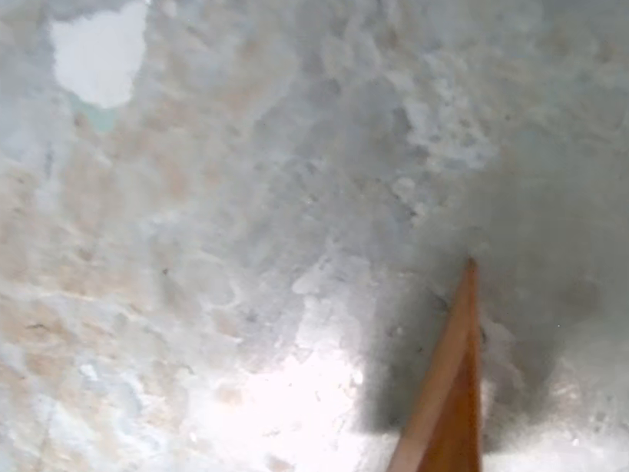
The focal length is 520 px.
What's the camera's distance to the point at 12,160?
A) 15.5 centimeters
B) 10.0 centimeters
B)
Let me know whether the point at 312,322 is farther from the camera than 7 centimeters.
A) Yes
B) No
A)
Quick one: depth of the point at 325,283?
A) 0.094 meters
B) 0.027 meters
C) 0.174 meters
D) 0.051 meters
A)
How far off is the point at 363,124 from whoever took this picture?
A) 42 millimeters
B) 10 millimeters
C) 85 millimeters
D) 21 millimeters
C)
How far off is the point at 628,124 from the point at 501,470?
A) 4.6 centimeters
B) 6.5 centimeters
B)
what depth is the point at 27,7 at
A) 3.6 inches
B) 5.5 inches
A)
